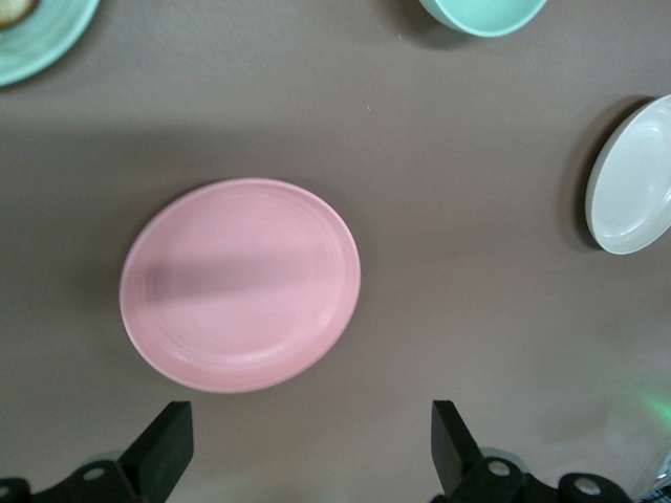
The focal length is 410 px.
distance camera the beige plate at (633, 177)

Roughly 49.7 centimetres from the viewpoint.

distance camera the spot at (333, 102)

Roughly 33.1 centimetres from the viewpoint.

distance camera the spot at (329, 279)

Roughly 38.3 centimetres from the viewpoint.

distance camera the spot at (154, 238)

Roughly 30.3 centimetres from the viewpoint.

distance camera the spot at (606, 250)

Roughly 51.5 centimetres from the viewpoint.

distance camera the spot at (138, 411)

Roughly 36.9 centimetres from the viewpoint.

